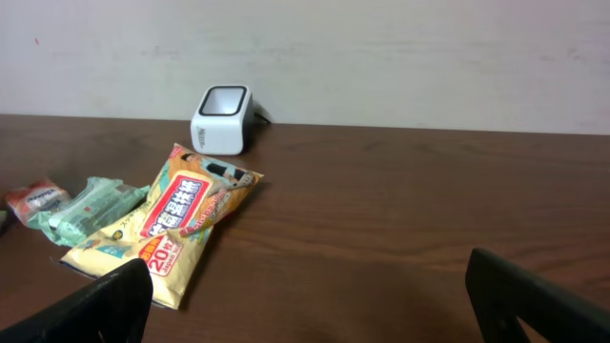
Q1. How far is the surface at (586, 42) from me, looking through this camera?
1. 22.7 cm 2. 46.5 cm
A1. 2. 46.5 cm

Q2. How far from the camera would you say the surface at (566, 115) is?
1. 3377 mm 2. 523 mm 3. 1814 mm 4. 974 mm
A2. 2. 523 mm

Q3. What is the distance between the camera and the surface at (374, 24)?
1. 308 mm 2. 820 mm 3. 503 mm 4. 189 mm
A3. 3. 503 mm

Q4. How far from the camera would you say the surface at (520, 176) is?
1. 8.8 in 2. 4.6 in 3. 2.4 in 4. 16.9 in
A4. 4. 16.9 in

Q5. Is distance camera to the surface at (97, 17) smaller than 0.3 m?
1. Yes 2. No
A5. 2. No

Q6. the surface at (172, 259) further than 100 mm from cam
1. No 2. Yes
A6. 2. Yes

